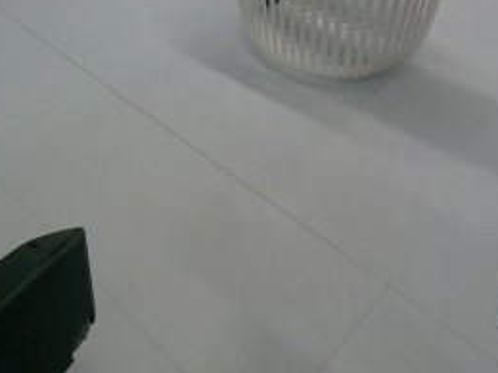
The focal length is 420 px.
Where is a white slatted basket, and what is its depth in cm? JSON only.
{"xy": [336, 35], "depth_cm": 22.9}
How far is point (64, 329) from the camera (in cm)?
7.9
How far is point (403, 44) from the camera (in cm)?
24.4
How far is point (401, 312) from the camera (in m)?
0.189
